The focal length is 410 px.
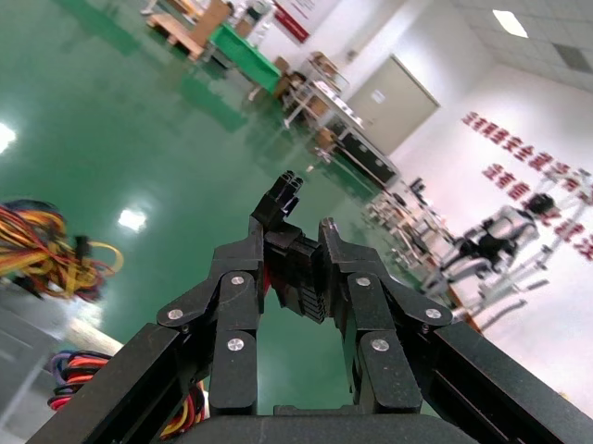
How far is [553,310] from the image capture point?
15.724ft

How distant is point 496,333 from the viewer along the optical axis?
503.6 centimetres

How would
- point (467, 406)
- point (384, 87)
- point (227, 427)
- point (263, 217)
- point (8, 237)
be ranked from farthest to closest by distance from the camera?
point (384, 87), point (8, 237), point (263, 217), point (467, 406), point (227, 427)

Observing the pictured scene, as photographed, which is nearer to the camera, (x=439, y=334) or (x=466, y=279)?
(x=439, y=334)

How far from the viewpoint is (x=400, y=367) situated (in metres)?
0.081

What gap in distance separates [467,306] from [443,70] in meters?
4.637

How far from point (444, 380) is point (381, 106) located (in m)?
8.152

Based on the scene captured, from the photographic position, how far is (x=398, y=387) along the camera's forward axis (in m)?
0.077

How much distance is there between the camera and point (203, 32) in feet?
19.018

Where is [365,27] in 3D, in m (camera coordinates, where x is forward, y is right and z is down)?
(7.141, 1.185, -3.392)

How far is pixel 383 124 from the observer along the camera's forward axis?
26.097ft

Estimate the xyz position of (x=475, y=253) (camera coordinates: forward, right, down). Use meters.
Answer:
(4.383, 1.872, 0.337)

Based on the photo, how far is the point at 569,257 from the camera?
197.05 inches

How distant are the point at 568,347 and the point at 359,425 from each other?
5.471 metres

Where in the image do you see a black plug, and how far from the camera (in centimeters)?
(278, 199), 14.5 centimeters

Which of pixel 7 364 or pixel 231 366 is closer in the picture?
pixel 231 366

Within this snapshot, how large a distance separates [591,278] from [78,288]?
18.495 feet

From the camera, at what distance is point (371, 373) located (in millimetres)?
80
